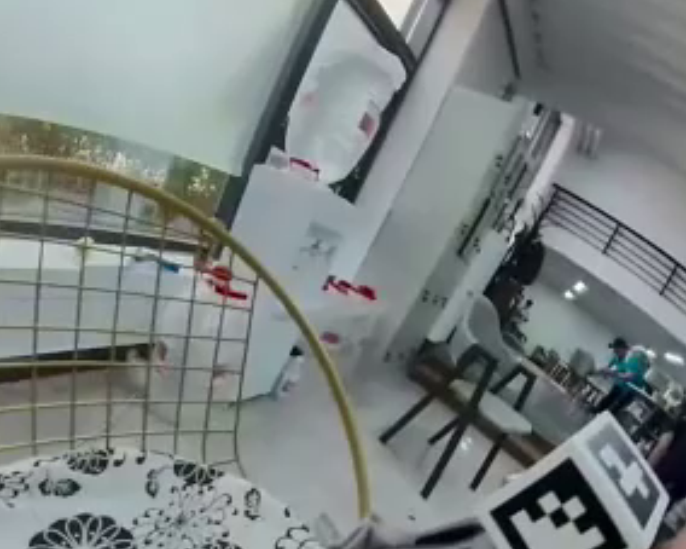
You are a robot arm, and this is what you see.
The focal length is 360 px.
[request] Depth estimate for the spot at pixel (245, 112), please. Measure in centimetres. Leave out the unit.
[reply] 164
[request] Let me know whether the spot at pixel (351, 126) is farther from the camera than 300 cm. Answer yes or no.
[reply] no
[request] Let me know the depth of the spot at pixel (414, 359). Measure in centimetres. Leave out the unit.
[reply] 293
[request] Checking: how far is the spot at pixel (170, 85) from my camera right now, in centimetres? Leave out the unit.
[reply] 130
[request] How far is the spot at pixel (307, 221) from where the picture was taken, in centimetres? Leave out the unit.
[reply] 117
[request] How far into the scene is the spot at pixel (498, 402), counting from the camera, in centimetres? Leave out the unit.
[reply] 160
